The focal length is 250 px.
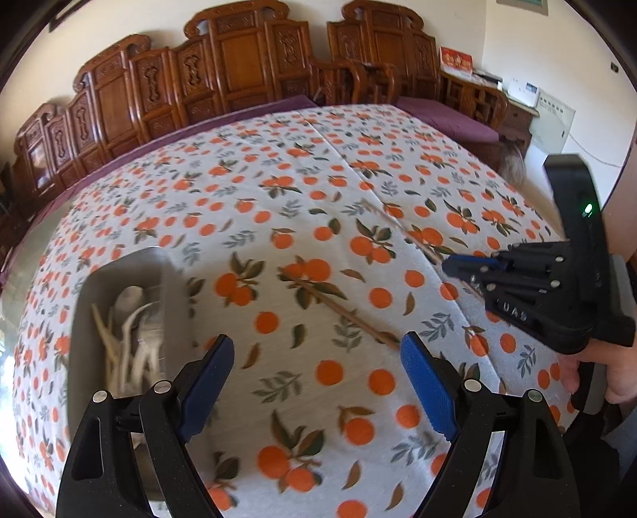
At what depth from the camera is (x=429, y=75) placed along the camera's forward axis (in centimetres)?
102.6

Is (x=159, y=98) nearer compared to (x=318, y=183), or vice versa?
(x=318, y=183)

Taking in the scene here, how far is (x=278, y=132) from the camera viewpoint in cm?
45.6

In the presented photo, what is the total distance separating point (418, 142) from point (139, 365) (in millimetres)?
564

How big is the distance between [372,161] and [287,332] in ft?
1.007

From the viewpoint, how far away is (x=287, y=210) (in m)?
0.292

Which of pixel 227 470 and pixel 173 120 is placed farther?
pixel 173 120

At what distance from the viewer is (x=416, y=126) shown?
0.486 m

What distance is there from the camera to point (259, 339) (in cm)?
19.5

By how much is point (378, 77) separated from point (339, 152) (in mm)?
617

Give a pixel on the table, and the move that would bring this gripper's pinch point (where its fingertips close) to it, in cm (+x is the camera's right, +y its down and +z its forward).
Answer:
(319, 167), offset (0.2, -19.3, 22.3)

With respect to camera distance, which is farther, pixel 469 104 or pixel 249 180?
pixel 469 104

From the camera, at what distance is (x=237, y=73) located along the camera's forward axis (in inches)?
33.74

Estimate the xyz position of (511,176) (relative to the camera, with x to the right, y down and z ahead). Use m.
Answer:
(1.326, -0.647, 1.194)

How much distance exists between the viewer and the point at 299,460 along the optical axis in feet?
0.445

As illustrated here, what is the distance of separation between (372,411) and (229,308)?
15.0cm

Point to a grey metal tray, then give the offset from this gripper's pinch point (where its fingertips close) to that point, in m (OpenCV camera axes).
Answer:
(175,303), offset (-0.118, -0.008, 0.047)

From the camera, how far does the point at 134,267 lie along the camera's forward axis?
19.8 cm

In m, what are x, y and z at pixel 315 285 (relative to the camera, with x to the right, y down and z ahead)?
(-0.003, 0.013, 0.226)
